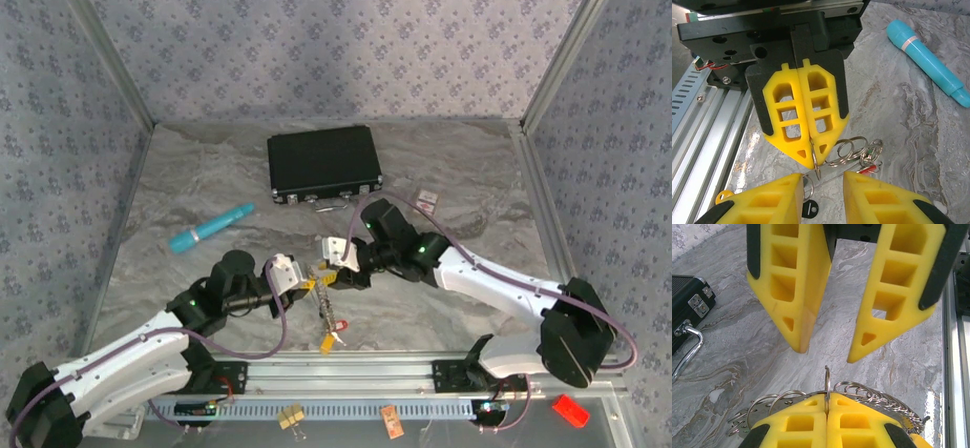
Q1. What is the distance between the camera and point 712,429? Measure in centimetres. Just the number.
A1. 23.0

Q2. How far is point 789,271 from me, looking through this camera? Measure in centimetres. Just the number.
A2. 7.1

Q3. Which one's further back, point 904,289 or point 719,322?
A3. point 719,322

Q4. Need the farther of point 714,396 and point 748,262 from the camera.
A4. point 714,396

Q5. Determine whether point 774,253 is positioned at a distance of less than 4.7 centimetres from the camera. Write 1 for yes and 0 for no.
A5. 0

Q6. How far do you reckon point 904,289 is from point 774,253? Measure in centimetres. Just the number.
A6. 5.1

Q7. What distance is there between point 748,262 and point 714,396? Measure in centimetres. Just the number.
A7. 25.1

